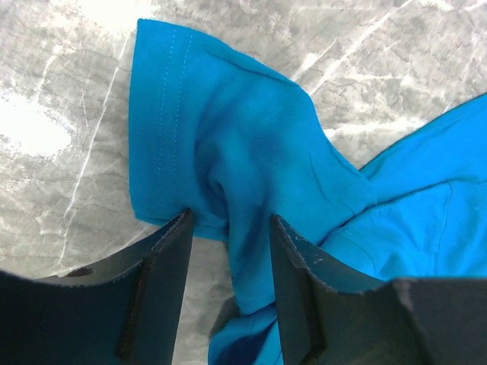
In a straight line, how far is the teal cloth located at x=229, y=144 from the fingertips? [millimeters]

~37 mm

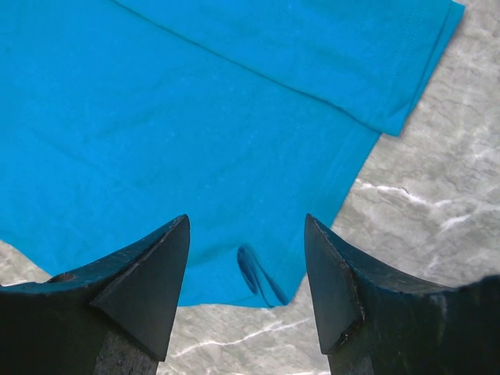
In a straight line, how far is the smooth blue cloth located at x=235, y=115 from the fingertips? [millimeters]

~123 mm

